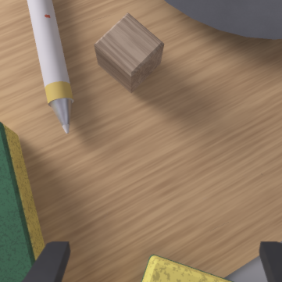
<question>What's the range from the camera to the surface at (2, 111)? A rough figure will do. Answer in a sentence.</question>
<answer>It's 22 centimetres away.</answer>
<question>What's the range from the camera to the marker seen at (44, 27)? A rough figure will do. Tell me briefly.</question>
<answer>Somewhere near 22 centimetres.</answer>
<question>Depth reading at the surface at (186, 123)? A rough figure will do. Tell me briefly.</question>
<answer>Looks like 22 centimetres.</answer>
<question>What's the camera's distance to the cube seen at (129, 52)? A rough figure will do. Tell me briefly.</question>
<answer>20 centimetres from the camera.</answer>
